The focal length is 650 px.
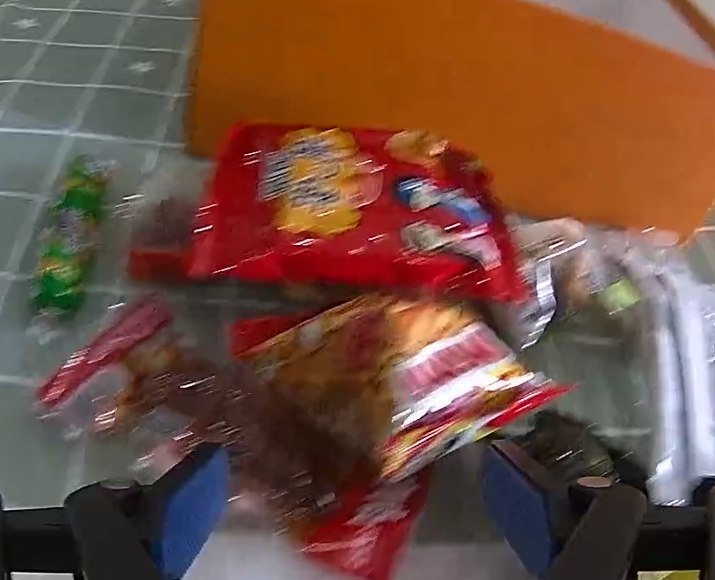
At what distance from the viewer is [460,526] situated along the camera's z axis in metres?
0.212

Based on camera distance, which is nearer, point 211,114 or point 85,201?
point 85,201

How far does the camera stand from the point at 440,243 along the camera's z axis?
0.753 ft

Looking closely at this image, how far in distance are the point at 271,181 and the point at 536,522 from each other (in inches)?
6.73

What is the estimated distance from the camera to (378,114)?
288 millimetres

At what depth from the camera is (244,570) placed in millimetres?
187

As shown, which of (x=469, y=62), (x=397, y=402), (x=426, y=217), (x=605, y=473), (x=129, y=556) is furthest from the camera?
(x=469, y=62)

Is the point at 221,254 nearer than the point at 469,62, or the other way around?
the point at 221,254

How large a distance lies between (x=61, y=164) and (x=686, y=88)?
0.301m

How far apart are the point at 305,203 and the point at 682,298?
18.2 centimetres

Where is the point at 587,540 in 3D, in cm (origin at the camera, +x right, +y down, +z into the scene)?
(3.2, 3.5, 8.1)

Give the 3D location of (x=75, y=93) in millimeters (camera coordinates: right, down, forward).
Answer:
(-156, -110, 323)

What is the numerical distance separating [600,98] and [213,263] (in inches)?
7.47

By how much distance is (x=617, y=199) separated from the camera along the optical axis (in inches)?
12.70

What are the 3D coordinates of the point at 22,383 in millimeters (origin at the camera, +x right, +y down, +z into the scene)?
(-121, 33, 209)

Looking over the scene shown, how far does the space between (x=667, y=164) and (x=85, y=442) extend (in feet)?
0.973

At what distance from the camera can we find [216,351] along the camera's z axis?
9.36 inches

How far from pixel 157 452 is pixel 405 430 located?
82mm

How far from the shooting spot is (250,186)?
0.784 feet

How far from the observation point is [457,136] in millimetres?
296

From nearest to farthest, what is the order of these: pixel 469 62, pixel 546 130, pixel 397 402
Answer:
pixel 397 402 < pixel 469 62 < pixel 546 130

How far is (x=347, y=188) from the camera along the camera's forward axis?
9.48 inches

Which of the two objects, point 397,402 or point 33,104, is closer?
point 397,402
